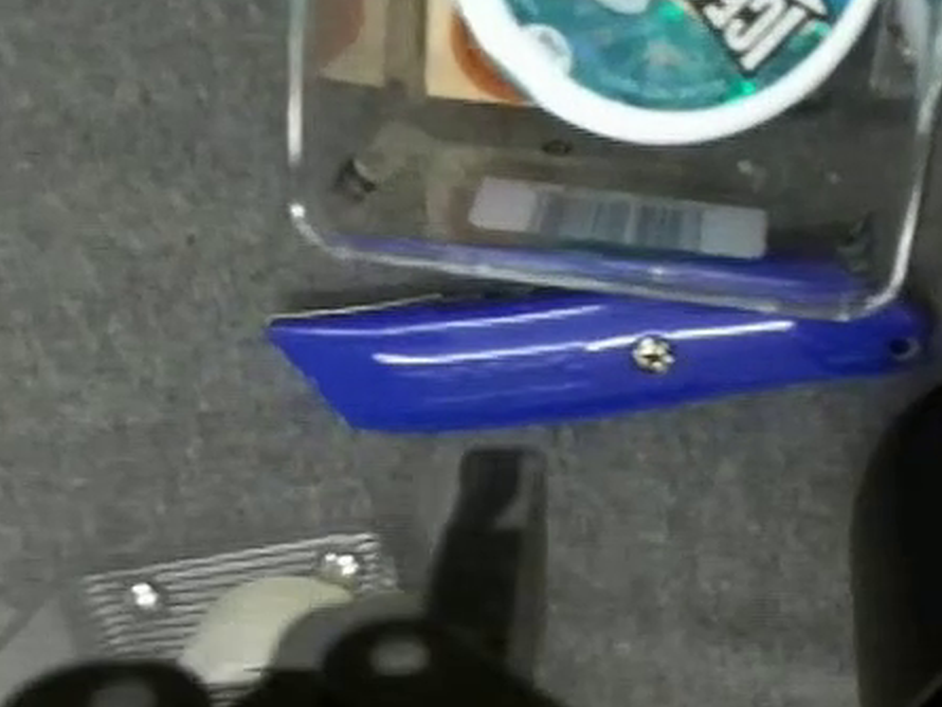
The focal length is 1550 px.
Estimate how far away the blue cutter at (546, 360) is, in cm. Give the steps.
True size ≈ 13.8 cm
Endpoints: (301, 373), (931, 340)
Size in the image = √((931 − 301)² + (373 − 340)²) = 631 px
Depth = focal length × true size ÷ size in the image = 1550 × 13.8 ÷ 631 = 33.9 cm
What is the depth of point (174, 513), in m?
0.375
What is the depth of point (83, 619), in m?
0.382
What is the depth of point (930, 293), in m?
0.338
